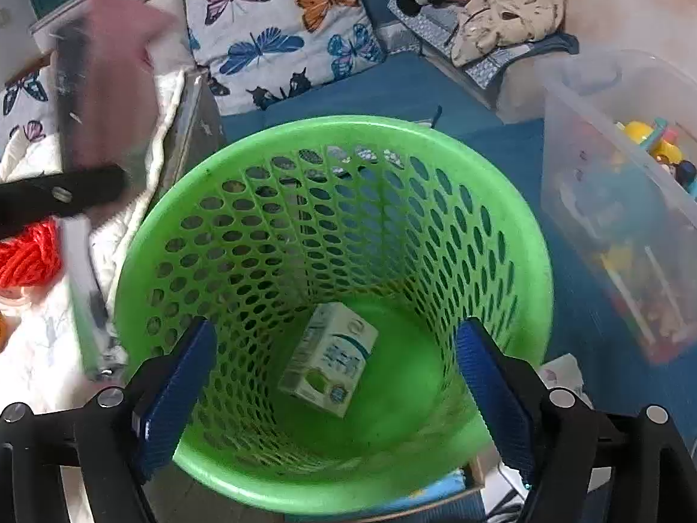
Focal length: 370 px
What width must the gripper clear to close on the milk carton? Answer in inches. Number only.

2.9

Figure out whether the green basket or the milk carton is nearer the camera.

green basket

